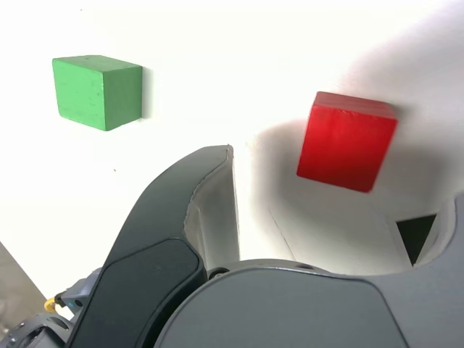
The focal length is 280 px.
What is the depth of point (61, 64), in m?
0.18
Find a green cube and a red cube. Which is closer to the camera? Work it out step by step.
Green cube: at (96, 90), depth ≈ 17.8 cm
Red cube: at (346, 141), depth ≈ 13.9 cm
Comparison: 13.9 < 17.8
Answer: red cube
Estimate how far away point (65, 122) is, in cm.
25.3
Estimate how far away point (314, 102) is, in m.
0.14
